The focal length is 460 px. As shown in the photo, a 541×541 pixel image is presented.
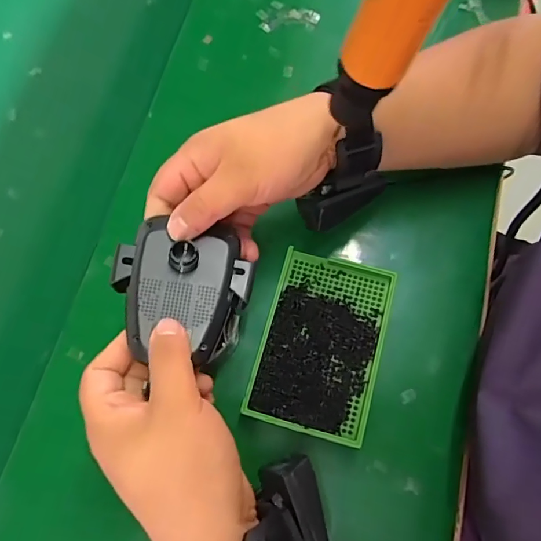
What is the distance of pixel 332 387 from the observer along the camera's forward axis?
0.348 meters

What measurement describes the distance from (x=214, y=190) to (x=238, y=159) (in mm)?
24

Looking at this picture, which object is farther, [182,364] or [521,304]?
[521,304]

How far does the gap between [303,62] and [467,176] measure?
199mm

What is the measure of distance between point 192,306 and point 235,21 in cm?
34.0

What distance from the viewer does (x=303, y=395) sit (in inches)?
13.55

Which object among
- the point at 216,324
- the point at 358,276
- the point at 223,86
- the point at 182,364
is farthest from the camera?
the point at 223,86

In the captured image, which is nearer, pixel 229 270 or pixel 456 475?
pixel 229 270

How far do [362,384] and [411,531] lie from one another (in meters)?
0.112

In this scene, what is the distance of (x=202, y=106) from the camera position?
18.04 inches

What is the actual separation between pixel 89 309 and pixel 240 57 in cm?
28.8

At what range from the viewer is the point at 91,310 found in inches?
15.66

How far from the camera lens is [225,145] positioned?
0.293 m

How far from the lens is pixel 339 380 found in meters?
0.351

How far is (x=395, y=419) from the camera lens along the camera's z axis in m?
0.364

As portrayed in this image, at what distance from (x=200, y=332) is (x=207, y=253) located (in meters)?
0.053

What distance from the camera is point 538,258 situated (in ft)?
1.104

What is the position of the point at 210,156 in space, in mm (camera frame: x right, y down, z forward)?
(-38, -73, 294)

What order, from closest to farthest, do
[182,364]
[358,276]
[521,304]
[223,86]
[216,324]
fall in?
[182,364] < [216,324] < [521,304] < [358,276] < [223,86]

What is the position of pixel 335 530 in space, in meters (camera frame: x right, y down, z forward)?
(0.050, 0.202, 0.358)

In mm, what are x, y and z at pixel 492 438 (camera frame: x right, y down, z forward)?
(140, 106, 291)

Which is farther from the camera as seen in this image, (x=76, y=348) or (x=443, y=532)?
(x=76, y=348)

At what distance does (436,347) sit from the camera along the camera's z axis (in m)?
0.390
